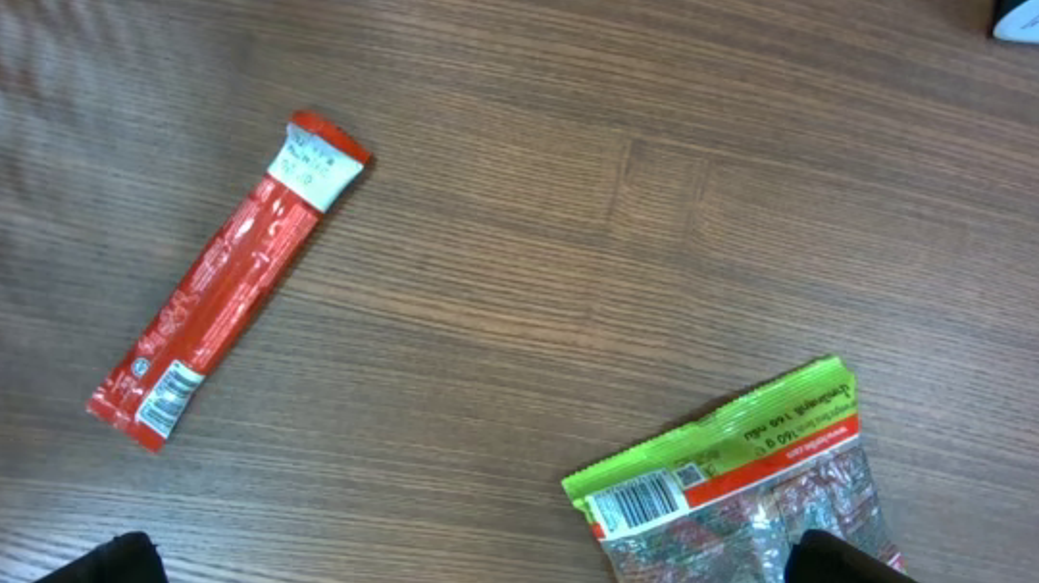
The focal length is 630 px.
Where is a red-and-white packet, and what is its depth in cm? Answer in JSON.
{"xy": [141, 399], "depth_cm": 25.3}
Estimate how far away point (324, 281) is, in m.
0.263
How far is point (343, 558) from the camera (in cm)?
27.7
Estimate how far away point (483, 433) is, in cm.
27.8
